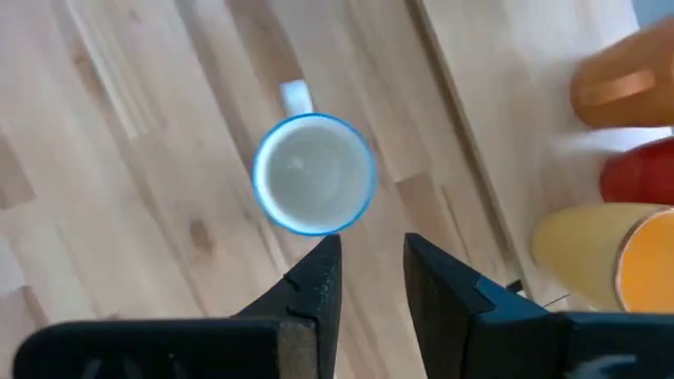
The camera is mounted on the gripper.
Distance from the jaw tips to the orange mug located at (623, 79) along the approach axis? About 0.171 m, forward only.
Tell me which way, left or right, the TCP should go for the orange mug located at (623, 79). Confirmed: right.
